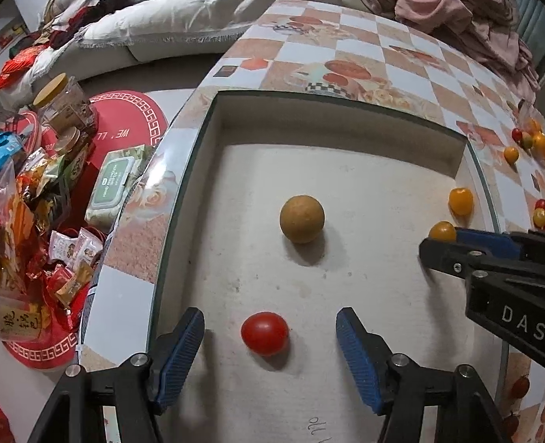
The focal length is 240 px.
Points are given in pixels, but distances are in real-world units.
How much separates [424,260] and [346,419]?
108mm

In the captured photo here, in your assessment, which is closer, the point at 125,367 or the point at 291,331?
the point at 125,367

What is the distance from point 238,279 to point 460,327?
157mm

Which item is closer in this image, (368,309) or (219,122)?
(368,309)

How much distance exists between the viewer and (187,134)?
18.9cm

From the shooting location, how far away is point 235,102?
0.543 ft

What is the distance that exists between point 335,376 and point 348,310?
4.2cm

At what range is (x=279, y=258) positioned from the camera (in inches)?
5.56

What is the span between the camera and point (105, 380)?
0.06m

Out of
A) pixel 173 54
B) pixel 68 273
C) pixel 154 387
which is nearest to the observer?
pixel 154 387

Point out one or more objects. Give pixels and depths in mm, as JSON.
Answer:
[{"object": "brown round fruit", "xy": [301, 219], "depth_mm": 128}, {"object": "shallow white box", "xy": [204, 135], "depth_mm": 147}, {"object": "red tomato", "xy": [265, 333], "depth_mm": 106}]

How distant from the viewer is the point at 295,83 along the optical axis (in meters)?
0.22

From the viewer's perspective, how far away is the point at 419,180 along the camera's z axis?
0.553 ft

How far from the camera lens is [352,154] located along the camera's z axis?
0.18 meters

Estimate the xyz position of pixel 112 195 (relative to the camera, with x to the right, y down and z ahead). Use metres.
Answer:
(-0.251, -0.048, 0.323)

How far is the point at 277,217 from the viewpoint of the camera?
0.15 meters

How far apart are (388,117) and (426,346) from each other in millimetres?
165

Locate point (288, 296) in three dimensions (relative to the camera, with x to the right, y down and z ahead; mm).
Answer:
(9, 42, 132)
